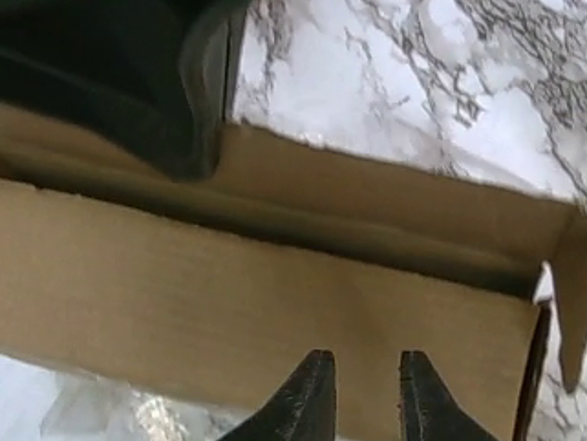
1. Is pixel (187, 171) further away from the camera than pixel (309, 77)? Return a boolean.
False
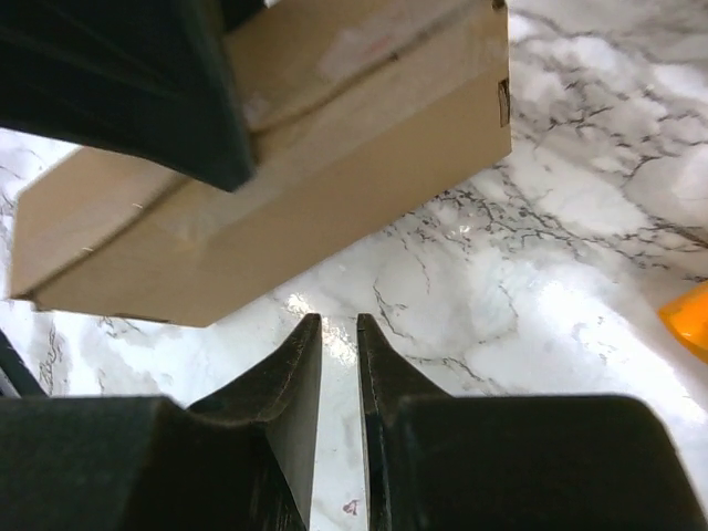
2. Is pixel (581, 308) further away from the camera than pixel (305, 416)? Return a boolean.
True
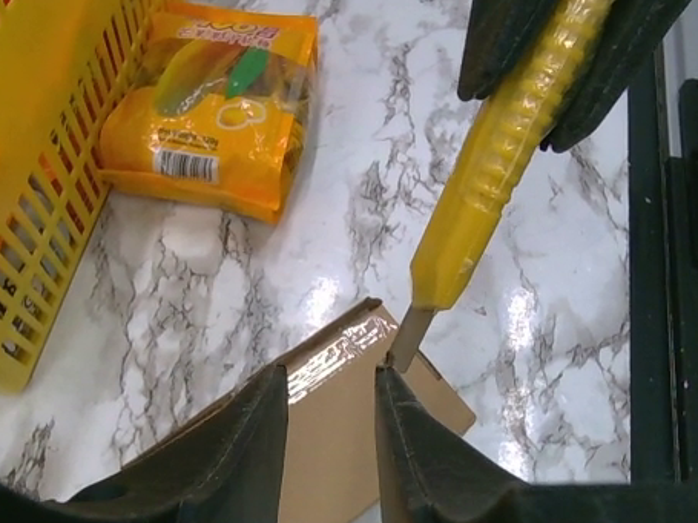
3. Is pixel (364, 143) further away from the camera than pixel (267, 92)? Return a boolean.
True
